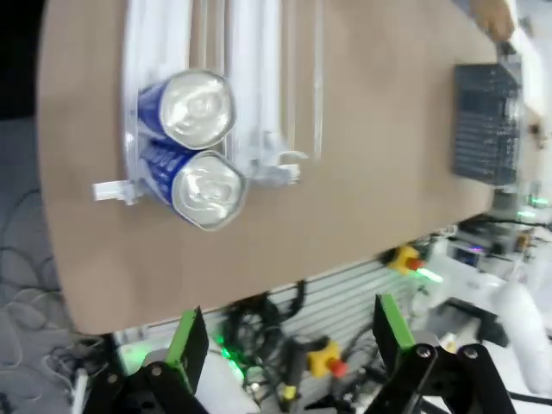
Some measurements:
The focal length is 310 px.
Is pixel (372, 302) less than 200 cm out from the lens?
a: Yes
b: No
a
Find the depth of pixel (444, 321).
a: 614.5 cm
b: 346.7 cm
b
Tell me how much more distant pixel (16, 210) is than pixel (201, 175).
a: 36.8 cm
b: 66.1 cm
b
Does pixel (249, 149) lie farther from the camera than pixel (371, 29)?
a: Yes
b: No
b
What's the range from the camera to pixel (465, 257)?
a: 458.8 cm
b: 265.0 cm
b
